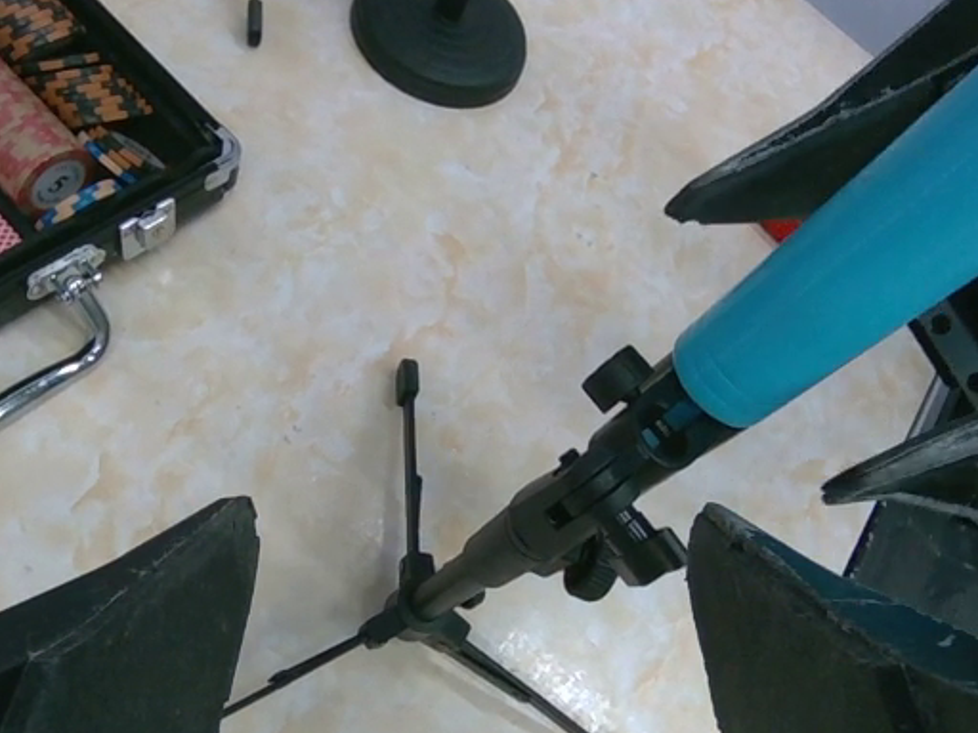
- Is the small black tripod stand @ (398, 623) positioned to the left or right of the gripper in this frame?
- left
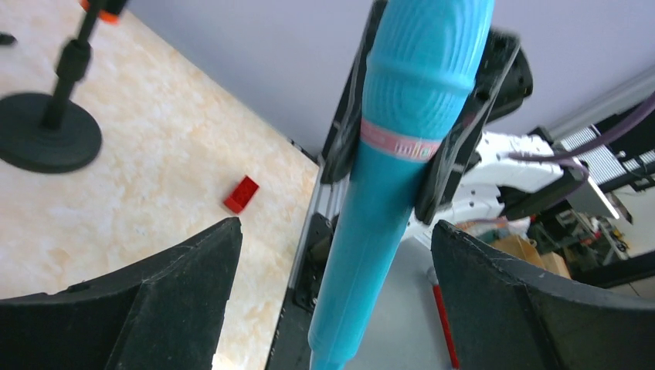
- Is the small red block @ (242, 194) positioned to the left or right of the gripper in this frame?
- left
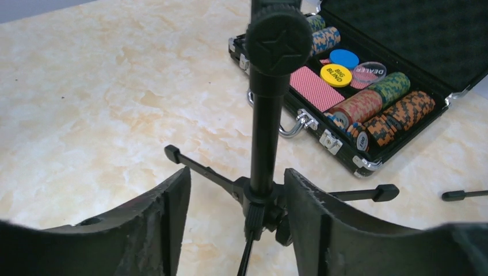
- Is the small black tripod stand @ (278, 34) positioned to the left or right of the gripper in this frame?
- right
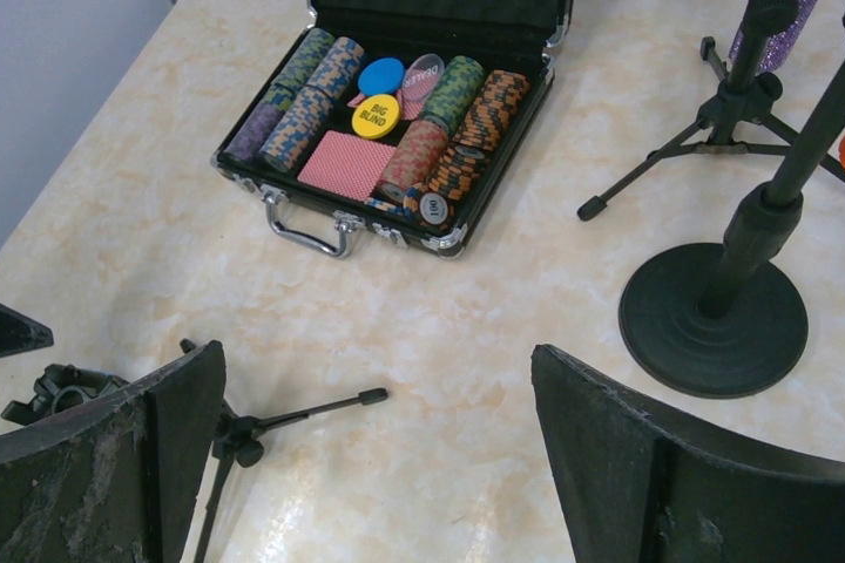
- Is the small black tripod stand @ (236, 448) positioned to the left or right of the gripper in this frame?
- left
